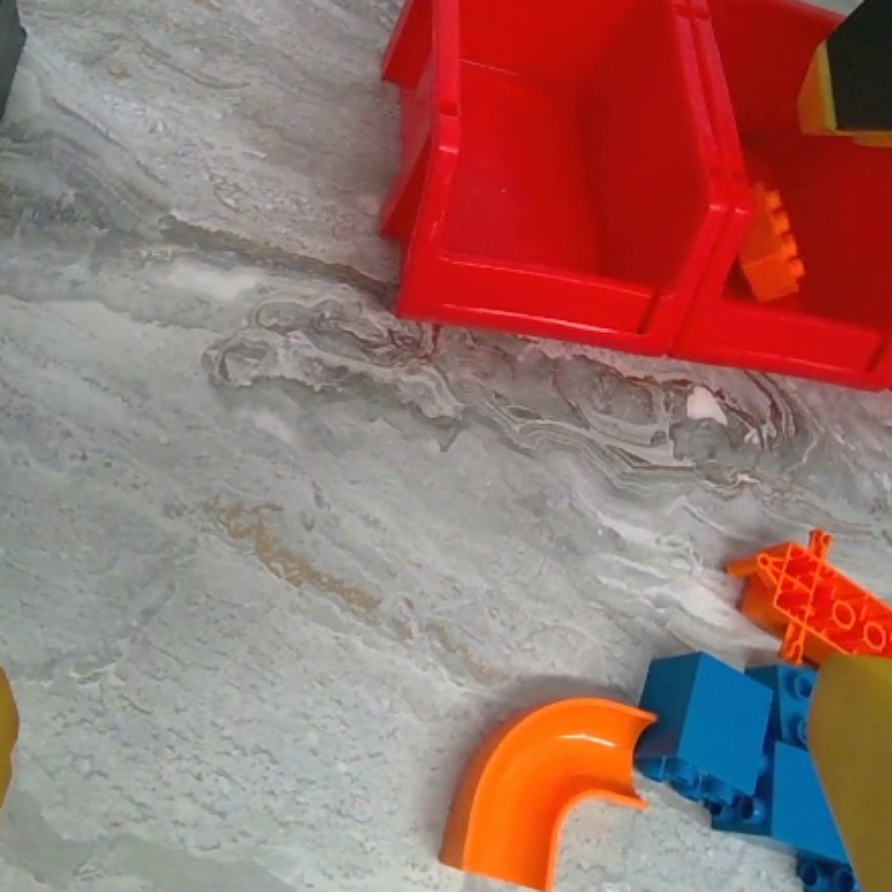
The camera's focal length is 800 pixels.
If the blue lego seen at 789,811 switched sides relative to the gripper, would it end up on the camera's left?
A: no
B: yes
Answer:
B
Two claims: the curved orange arch seen at 564,751 is to the left of the blue brick seen at 704,740, or the curved orange arch seen at 564,751 is to the right of the blue brick seen at 704,740, from the camera's view. Which direction appears in the false claim: right or left?
A: left
B: right
Answer:
B
Which direction of camera yaw, right or left, would bring the blue lego seen at 789,811 closer to the middle of the image?
A: right
B: left
Answer:
A
With pixel x growing to the right, is the x of the blue brick seen at 704,740 minus the x of the curved orange arch seen at 564,751 negative or positive?
A: negative
B: positive
Answer:
B
